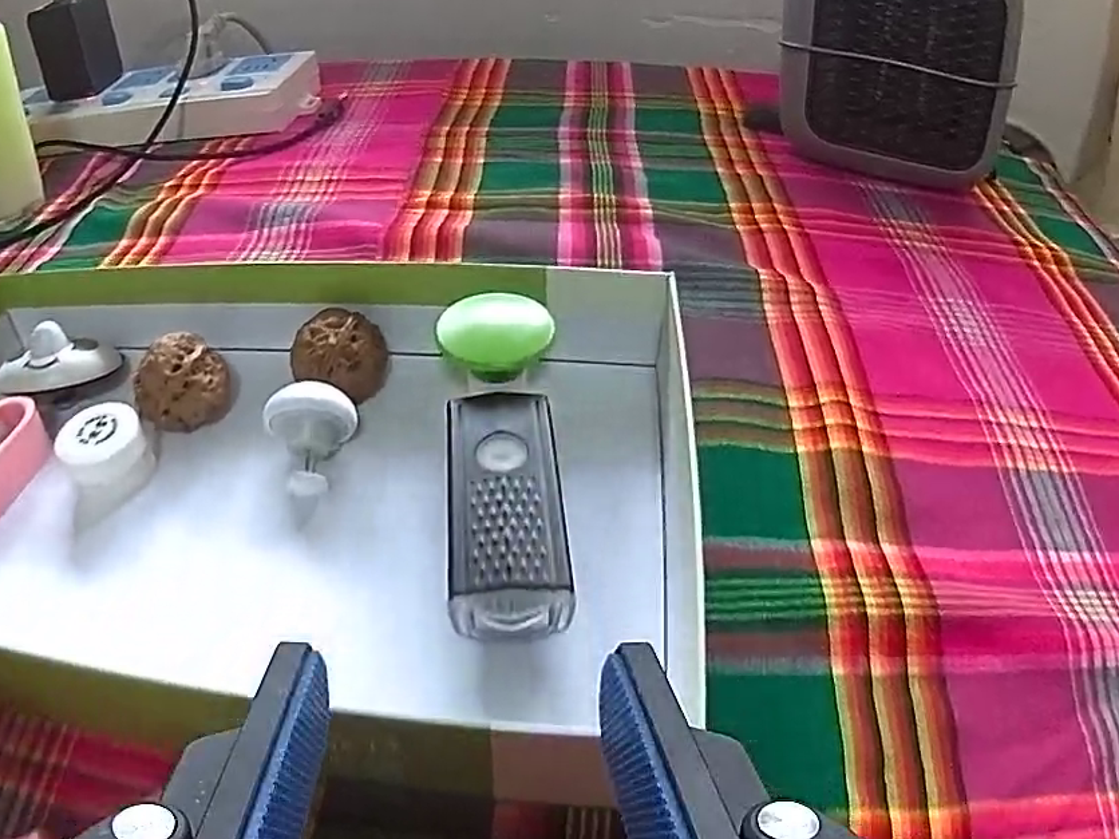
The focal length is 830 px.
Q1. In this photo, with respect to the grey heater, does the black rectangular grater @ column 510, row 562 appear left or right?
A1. left

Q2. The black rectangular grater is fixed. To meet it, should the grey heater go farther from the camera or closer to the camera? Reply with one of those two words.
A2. closer

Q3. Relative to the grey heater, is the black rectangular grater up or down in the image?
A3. down

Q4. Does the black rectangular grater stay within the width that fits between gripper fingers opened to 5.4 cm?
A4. yep

